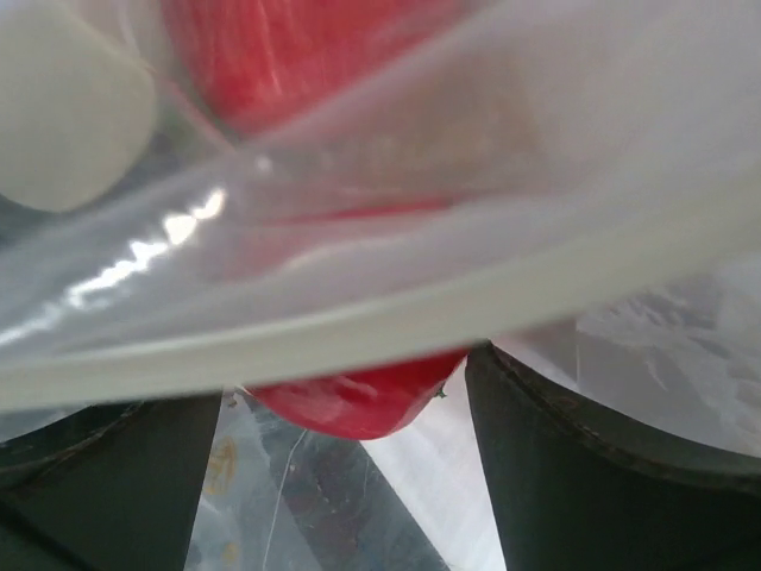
The red apple lies roughly 1.0 inches from the fingertips.
